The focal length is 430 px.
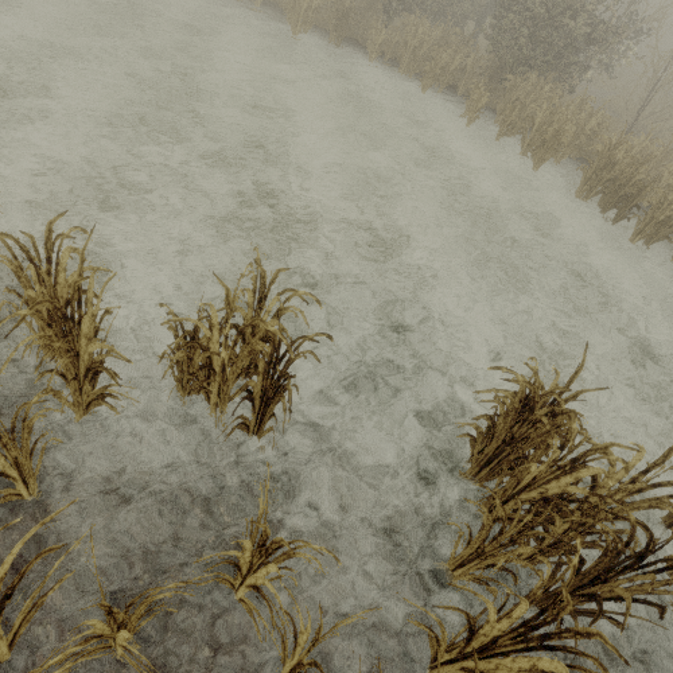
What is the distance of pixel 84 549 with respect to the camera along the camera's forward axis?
350 cm

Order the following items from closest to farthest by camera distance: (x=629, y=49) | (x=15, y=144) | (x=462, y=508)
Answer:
1. (x=462, y=508)
2. (x=15, y=144)
3. (x=629, y=49)

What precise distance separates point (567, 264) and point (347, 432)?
701 centimetres

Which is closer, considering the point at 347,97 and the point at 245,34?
the point at 347,97

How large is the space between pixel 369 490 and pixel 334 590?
977 mm

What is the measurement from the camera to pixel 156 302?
17.5 ft

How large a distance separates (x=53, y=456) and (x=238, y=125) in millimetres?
7804

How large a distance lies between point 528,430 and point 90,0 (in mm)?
15378

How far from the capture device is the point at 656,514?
215 inches

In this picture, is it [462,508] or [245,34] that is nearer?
[462,508]

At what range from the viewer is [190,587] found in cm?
356

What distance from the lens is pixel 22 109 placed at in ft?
23.6

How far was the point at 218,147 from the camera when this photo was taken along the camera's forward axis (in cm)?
829

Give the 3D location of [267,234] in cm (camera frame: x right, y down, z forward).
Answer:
(-113, -167, 688)

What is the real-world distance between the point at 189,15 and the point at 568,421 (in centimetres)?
1597

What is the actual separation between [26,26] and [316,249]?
29.9 ft

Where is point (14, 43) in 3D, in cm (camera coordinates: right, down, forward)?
(-680, -618, 861)

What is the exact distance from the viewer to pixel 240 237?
21.8 ft

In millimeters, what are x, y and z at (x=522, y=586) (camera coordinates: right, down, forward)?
(1810, 2405, 4393)

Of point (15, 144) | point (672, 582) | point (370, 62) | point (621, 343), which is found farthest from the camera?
point (370, 62)

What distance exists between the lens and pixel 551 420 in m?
3.89

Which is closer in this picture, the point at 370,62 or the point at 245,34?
the point at 245,34

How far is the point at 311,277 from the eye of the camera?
6499mm
